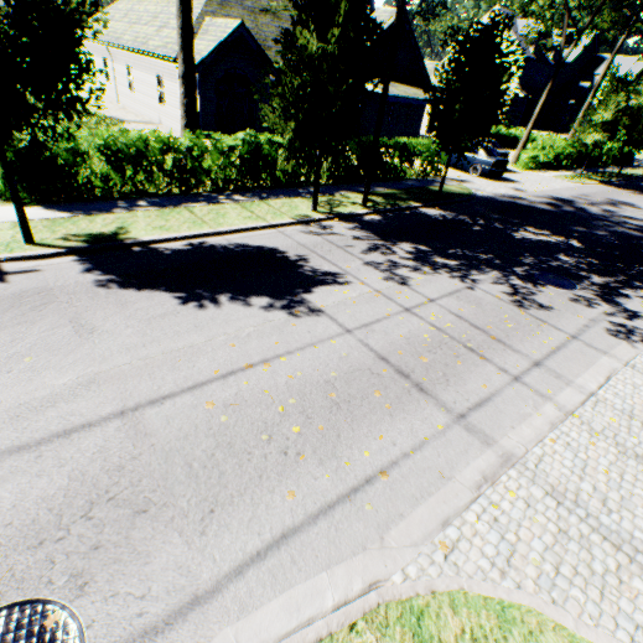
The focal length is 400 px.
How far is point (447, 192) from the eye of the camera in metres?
18.7

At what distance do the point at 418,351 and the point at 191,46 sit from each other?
540 inches

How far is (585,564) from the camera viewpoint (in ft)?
14.1

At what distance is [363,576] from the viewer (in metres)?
3.95

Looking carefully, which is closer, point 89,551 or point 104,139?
point 89,551

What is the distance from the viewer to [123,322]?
714cm

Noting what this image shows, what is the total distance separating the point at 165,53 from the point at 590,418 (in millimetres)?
24401

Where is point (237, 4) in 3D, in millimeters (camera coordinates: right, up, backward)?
(-4841, 18295, -23836)

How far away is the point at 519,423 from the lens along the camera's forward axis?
20.1ft

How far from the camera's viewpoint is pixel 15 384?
5592mm

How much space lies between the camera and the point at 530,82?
48.5 metres

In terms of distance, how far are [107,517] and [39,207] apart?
9868 millimetres

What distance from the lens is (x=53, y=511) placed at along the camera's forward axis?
4174 millimetres

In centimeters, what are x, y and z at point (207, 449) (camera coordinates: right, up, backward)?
(-146, -165, -506)

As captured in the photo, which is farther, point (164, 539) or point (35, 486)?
point (35, 486)

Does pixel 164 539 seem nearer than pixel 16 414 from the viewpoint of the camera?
Yes

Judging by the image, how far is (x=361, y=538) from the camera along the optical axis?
4.28 m

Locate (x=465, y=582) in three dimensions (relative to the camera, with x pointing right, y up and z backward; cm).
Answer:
(148, -269, -393)

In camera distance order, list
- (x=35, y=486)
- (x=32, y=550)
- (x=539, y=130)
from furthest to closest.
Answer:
(x=539, y=130) → (x=35, y=486) → (x=32, y=550)

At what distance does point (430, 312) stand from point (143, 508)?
22.0ft

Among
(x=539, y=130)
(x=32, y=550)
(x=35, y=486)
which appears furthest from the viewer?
(x=539, y=130)

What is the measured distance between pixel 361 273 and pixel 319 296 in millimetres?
1842

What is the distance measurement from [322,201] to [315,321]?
321 inches
